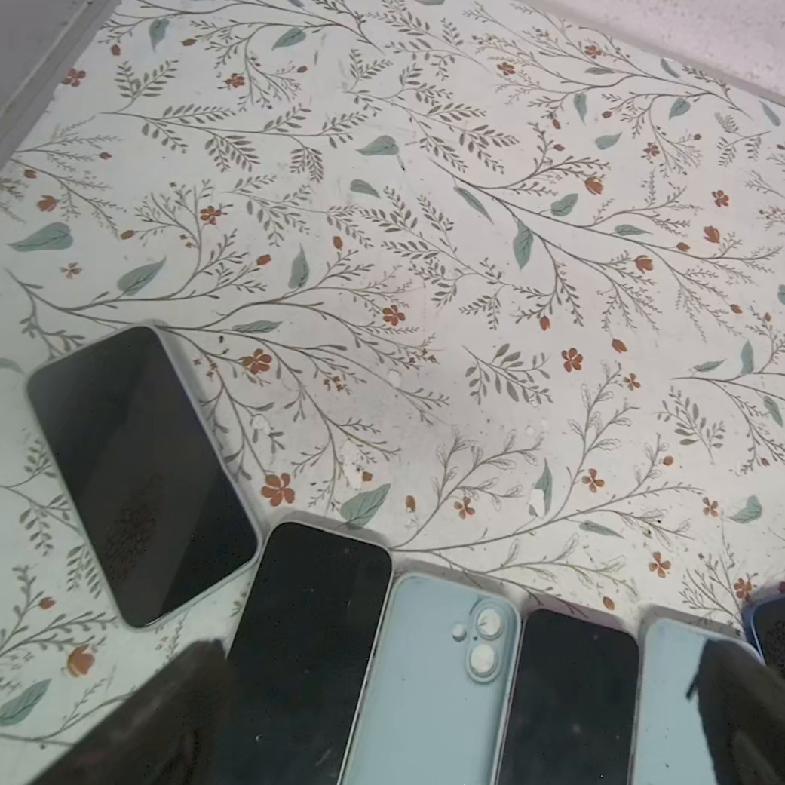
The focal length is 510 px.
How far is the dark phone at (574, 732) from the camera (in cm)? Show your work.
Real size ≈ 7.0 cm
Edge pixels: (508, 721), (631, 742)
Size in the image = √((631 - 508)² + (742 - 721)²) = 125 px
Distance = focal length · real size / size in the image = 510 · 7.0 / 125 = 28.6 cm
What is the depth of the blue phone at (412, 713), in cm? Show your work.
Real size ≈ 7.5 cm
Edge pixels: (362, 701), (500, 735)
Size in the image = √((500 - 362)² + (735 - 701)²) = 142 px
Distance = focal length · real size / size in the image = 510 · 7.5 / 142 = 26.9 cm
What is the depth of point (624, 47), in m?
0.481
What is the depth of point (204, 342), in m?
0.314
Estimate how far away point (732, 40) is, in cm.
50.2
